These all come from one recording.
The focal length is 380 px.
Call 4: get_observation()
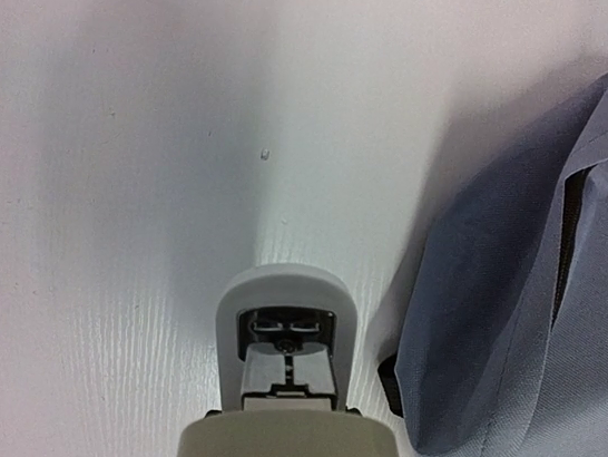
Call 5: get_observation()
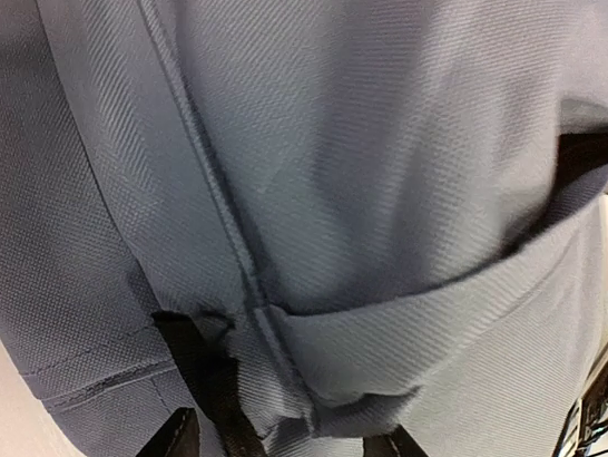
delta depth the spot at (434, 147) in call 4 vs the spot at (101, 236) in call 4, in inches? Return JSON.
{"estimate_in": 1.4}
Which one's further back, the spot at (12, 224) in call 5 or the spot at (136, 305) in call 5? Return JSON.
{"estimate": "spot at (136, 305) in call 5"}
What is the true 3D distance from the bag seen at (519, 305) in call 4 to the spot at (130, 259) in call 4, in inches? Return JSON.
{"estimate_in": 6.5}
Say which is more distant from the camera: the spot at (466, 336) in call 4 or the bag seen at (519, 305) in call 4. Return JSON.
{"estimate": "spot at (466, 336) in call 4"}
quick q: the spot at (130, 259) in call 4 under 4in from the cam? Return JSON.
{"estimate": false}
